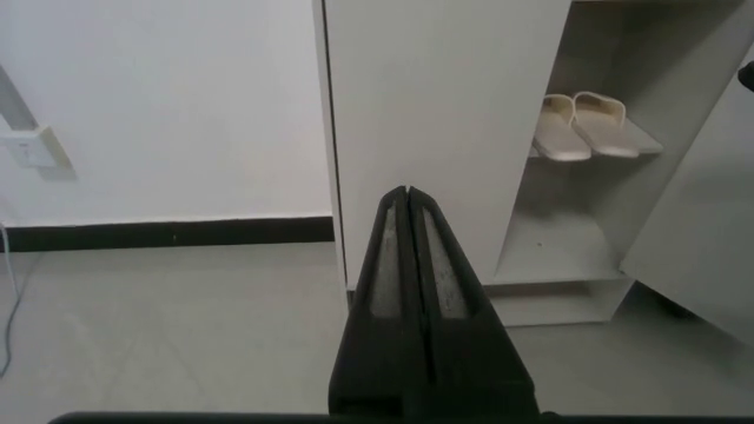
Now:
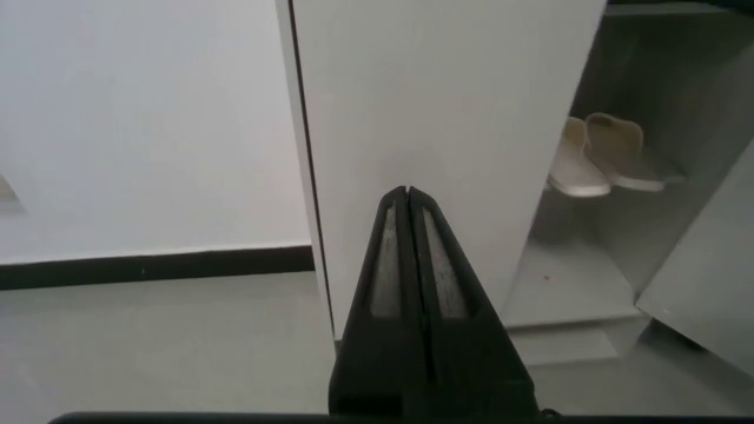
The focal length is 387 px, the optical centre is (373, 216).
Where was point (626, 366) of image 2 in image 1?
[611, 326]
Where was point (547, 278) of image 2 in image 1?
[540, 242]
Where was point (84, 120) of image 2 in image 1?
[133, 94]
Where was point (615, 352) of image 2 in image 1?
[600, 316]
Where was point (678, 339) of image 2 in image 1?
[660, 305]
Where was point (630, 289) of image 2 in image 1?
[614, 252]
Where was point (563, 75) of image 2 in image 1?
[544, 47]
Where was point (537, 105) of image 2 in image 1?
[524, 72]
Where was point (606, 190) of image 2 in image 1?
[587, 155]
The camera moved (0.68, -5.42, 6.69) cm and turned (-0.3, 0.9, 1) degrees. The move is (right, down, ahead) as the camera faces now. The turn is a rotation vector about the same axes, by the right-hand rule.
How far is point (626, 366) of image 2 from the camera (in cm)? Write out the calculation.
In image 1: (611, 326)
Lens distortion: small
Without the rotation = (611, 326) rotated by (0.3, -0.9, -1) degrees = (604, 319)
Shift in y = 319 - 366 = -47 px
Pixels from centre = 319 - 216 = 103 px
Depth = (focal length * move down - pixels from centre * move ahead) / shift = (387 * (-5.42) - 103 * 6.69) / (-47) = (-2097.54 - 689.07) / (-47) = -2786.61 / (-47) = 59.3 cm
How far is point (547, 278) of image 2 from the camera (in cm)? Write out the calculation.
In image 1: (540, 242)
Lens distortion: small
Without the rotation = (540, 242) rotated by (0.3, -0.9, -1) degrees = (533, 237)
Shift in y = 237 - 278 = -41 px
Pixels from centre = 237 - 216 = 21 px
Depth = (focal length * move down - pixels from centre * move ahead) / shift = (387 * (-5.42) - 21 * 6.69) / (-41) = (-2097.54 - 140.49) / (-41) = -2238.03 / (-41) = 54.6 cm
